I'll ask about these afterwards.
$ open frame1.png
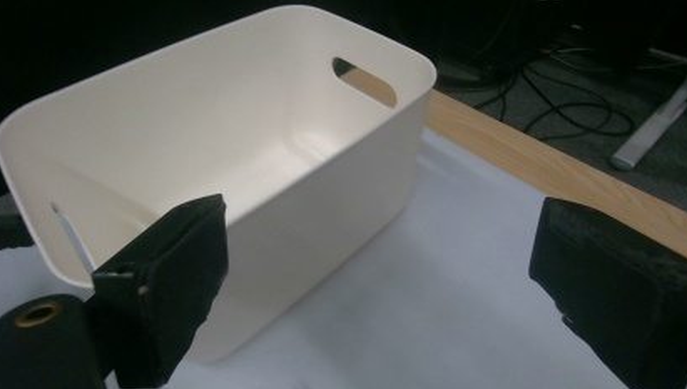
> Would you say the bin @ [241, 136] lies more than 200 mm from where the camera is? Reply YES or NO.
YES.
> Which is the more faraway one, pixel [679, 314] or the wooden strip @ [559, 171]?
The wooden strip @ [559, 171].
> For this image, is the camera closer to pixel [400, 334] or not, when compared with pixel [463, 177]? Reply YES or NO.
YES.
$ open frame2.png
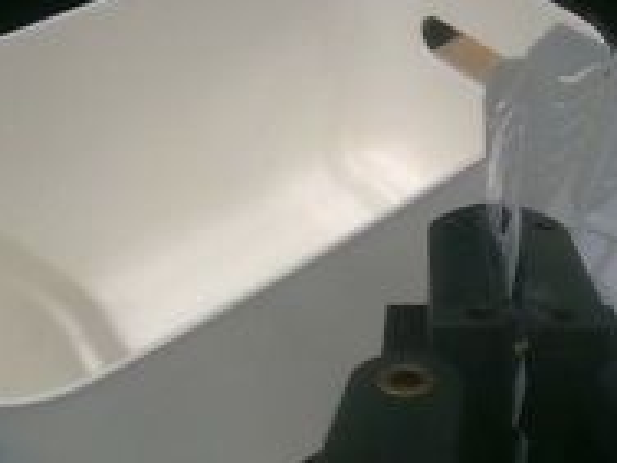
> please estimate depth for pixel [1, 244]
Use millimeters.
Approximately 360 mm.
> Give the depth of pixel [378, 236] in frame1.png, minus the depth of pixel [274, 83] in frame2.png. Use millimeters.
-59 mm.
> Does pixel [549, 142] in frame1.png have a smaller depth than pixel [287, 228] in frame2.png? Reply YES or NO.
NO.
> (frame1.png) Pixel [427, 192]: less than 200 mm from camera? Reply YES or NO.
NO.
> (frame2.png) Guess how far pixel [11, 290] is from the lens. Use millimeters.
Approximately 370 mm.
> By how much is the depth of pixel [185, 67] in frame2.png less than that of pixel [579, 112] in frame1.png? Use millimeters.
1057 mm.
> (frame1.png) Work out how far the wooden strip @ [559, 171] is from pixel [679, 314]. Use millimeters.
Approximately 409 mm.
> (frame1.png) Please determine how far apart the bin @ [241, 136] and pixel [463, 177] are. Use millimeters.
Approximately 237 mm.
